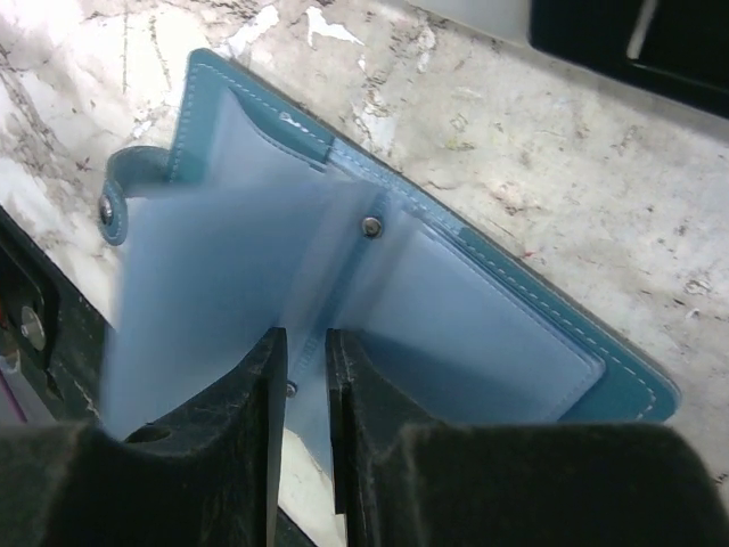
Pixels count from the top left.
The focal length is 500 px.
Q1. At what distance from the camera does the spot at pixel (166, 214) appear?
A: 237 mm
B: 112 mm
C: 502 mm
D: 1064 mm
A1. B: 112 mm

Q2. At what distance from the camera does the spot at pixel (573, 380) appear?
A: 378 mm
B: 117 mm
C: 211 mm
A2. B: 117 mm

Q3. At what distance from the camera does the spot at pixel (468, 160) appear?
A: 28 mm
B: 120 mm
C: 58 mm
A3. B: 120 mm

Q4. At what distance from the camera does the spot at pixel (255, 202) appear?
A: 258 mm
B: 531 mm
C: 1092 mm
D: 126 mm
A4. D: 126 mm

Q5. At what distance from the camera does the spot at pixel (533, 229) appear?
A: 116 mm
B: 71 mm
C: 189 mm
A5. A: 116 mm

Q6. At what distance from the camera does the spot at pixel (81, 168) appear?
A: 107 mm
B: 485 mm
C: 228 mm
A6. C: 228 mm

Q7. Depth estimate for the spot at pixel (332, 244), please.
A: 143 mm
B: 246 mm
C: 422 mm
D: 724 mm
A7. A: 143 mm

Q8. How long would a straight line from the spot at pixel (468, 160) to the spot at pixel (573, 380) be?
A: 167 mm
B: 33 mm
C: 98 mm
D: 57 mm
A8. D: 57 mm

